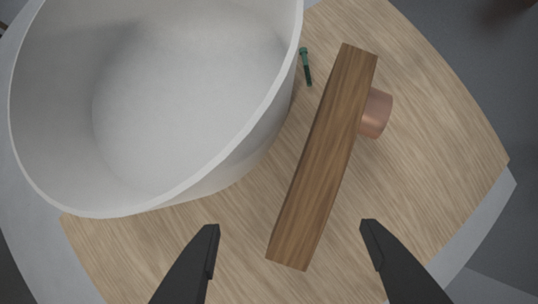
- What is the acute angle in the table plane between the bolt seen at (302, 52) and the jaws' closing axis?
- 84°
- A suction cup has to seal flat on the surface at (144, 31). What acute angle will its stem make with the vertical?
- 0°
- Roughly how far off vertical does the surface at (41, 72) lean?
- 2°
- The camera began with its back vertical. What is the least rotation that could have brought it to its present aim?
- 82°
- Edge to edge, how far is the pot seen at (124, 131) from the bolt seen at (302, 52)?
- 1.0 cm
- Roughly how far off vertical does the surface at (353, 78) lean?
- 90°
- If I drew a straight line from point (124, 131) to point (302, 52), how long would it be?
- 18.1 cm
